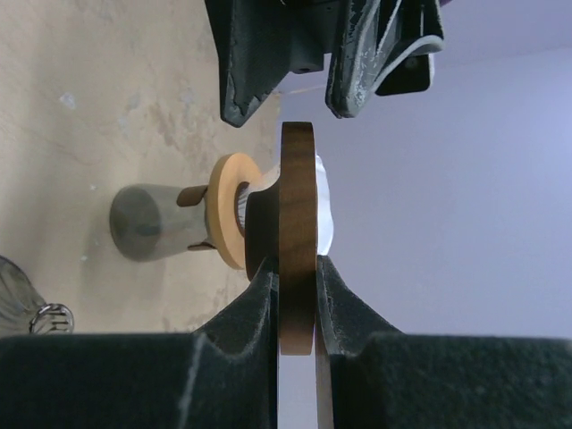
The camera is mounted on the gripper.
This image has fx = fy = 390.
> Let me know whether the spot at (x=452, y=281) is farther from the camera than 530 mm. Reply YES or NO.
YES.
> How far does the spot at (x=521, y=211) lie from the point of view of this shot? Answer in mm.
The z-distance from the camera to the spot at (x=521, y=211) is 715 mm.
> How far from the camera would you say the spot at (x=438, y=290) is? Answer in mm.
The depth of the spot at (x=438, y=290) is 727 mm.
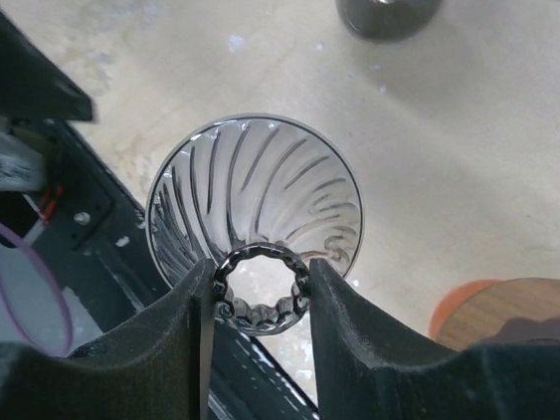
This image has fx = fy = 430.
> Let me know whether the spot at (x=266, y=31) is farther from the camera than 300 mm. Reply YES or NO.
YES.
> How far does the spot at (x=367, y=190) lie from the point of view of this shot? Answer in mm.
The z-distance from the camera to the spot at (x=367, y=190) is 365 mm.
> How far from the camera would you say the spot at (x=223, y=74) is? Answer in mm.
The depth of the spot at (x=223, y=74) is 419 mm.
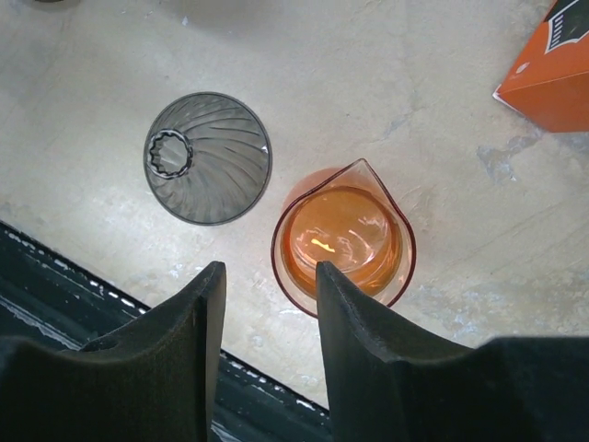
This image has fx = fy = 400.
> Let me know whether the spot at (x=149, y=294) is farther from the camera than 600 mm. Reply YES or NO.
NO.
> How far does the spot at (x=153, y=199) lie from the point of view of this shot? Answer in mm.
The z-distance from the camera to the spot at (x=153, y=199) is 339 mm.
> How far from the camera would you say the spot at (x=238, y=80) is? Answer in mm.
The depth of the spot at (x=238, y=80) is 323 mm.
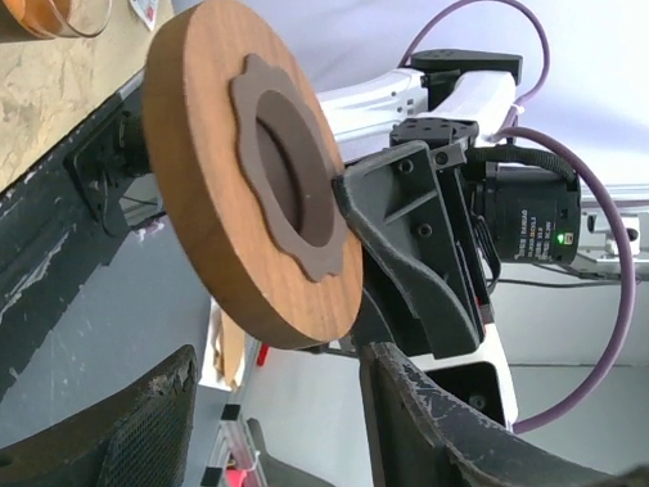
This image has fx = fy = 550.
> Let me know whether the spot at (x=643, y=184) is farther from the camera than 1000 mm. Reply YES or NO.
NO.
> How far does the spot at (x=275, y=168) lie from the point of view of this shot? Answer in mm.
The z-distance from the camera to the spot at (x=275, y=168) is 174 mm.
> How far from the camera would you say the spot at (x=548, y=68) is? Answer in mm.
The depth of the spot at (x=548, y=68) is 745 mm.
